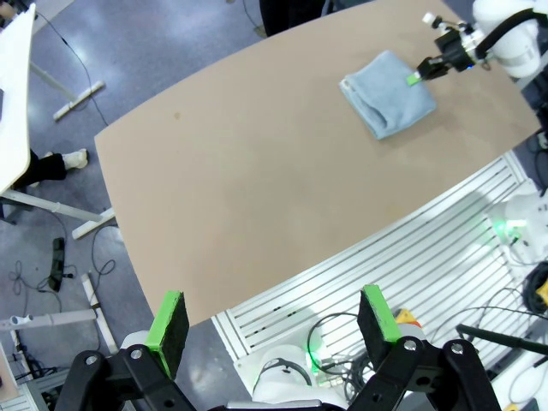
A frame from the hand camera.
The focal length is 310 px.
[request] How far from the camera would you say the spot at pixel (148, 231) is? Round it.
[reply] 28 inches
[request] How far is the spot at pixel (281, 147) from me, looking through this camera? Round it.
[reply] 28 inches
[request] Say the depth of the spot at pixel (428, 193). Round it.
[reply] 26 inches
